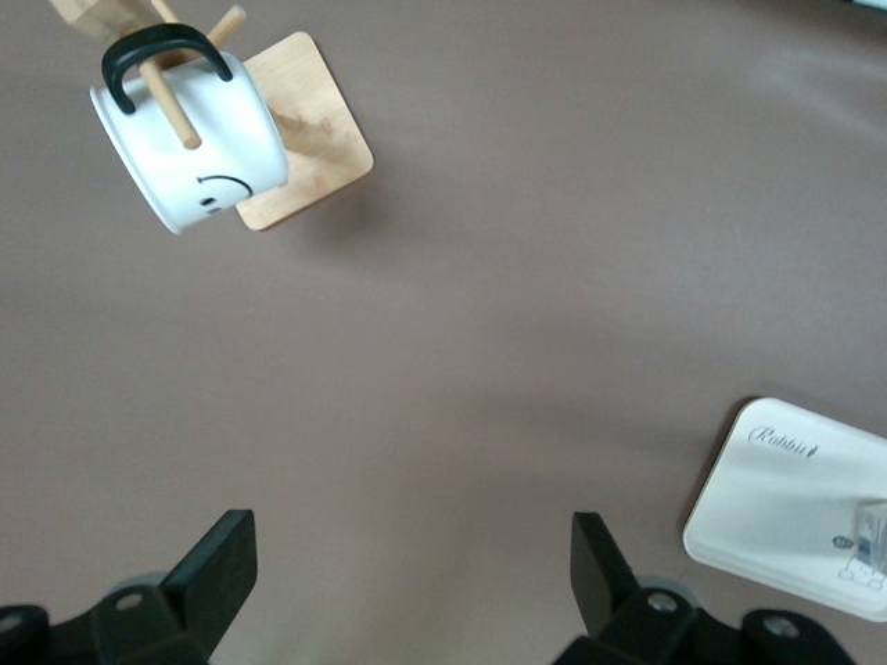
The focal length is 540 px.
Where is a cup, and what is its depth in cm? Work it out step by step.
Position in the image: (239, 162)
Opposite edges: (118, 153), (254, 86)
Span in the image = sqrt((254 - 118)^2 + (153 - 86)^2) = 152 px
Real span ≈ 8.6 cm
Depth = focal length * real span / span in the image = 540 * 8.6 / 152 = 30.6 cm
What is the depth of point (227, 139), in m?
0.317
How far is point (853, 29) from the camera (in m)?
0.579
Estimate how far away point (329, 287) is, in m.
0.618
